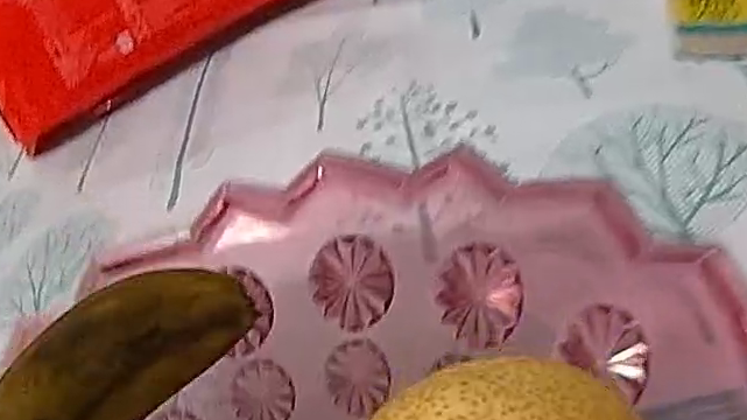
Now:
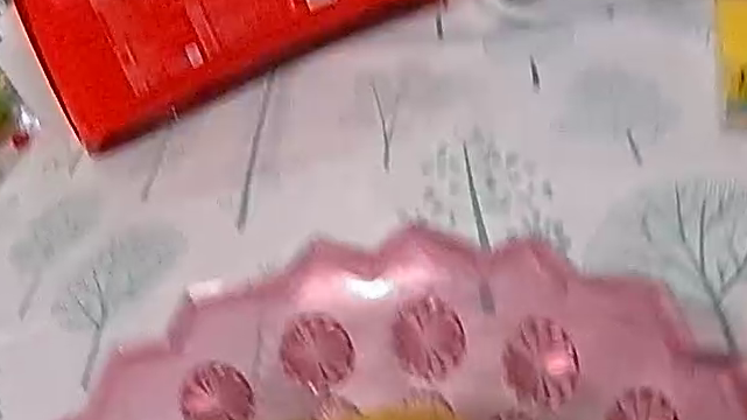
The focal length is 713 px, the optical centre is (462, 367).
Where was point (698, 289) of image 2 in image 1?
[662, 216]
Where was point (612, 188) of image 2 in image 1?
[561, 124]
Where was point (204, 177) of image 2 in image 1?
[137, 162]
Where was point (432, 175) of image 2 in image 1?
[368, 129]
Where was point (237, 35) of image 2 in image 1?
[167, 18]
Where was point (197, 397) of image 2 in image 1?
hidden
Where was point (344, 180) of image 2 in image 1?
[277, 147]
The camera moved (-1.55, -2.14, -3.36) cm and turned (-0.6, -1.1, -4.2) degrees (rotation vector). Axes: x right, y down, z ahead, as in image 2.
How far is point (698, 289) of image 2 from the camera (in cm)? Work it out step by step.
Same point in image 1: (662, 216)
Lens distortion: too large to triangulate
Depth by eye: about 29.2 cm
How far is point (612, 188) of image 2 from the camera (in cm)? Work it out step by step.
Same point in image 1: (561, 124)
Lens distortion: too large to triangulate
Depth by eye: about 33.9 cm
